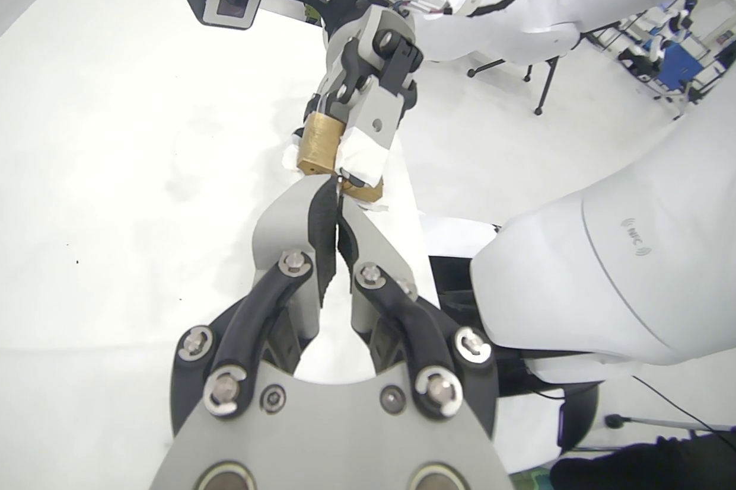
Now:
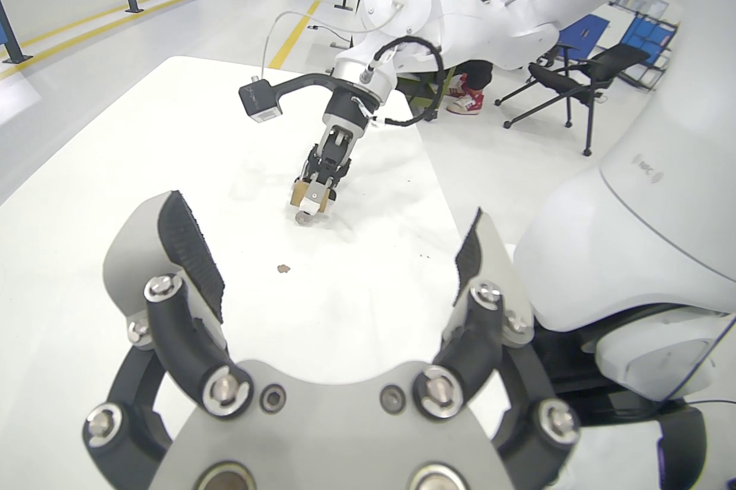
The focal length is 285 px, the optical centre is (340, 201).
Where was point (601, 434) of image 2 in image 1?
[516, 402]
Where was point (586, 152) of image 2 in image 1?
[538, 111]
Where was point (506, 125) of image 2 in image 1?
[470, 73]
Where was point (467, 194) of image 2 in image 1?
[424, 149]
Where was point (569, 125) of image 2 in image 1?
[527, 79]
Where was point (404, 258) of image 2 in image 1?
hidden
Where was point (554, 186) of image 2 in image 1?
[504, 145]
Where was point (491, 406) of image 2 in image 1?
hidden
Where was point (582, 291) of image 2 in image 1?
[537, 327]
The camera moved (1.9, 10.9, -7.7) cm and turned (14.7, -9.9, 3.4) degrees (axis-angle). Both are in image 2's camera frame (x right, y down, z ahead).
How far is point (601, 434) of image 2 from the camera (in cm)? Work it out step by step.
Same point in image 1: (516, 402)
Lens distortion: too large to triangulate
Estimated depth ≈ 44.8 cm
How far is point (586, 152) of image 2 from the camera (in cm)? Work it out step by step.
Same point in image 1: (538, 111)
Lens distortion: too large to triangulate
Estimated depth ≈ 218.0 cm
